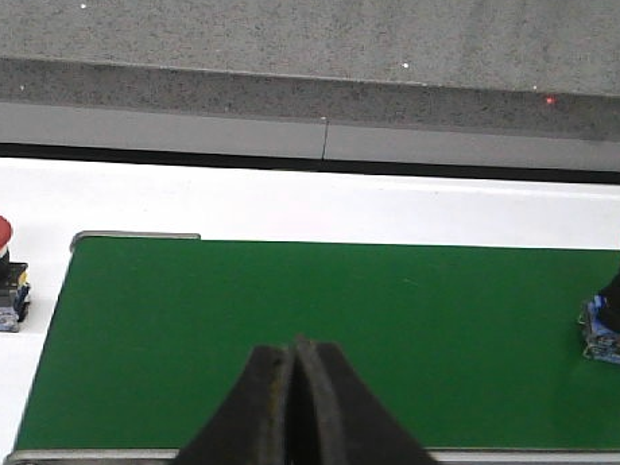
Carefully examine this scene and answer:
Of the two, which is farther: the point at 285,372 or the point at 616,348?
the point at 616,348

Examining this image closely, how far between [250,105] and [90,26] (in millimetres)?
160

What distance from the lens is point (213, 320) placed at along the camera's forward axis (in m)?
0.369

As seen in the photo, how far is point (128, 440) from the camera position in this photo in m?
0.306

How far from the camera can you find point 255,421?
8.7 centimetres

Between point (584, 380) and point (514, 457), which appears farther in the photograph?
point (584, 380)

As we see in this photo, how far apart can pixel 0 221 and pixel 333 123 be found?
0.957 feet

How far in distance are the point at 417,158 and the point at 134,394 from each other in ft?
1.245

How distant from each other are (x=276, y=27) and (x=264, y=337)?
0.356m

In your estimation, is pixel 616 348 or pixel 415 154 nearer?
pixel 616 348

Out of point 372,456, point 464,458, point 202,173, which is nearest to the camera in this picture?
point 372,456

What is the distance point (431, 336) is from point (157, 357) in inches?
6.00

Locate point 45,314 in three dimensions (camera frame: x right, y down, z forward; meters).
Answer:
(-0.182, 0.057, 0.451)

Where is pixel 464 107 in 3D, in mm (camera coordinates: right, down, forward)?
(132, -108, 575)

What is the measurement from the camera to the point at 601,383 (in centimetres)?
36.2

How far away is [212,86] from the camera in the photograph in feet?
1.801

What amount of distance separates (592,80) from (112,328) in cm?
46.0

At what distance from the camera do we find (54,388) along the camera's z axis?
0.324 m

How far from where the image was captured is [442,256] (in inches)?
16.97

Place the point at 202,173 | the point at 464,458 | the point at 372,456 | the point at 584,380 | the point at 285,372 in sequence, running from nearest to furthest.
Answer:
the point at 372,456, the point at 285,372, the point at 464,458, the point at 584,380, the point at 202,173

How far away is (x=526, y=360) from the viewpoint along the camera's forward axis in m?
0.369

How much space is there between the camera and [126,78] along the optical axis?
1.773 ft

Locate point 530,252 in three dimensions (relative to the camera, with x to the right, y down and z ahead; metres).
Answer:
(0.145, 0.013, 0.443)
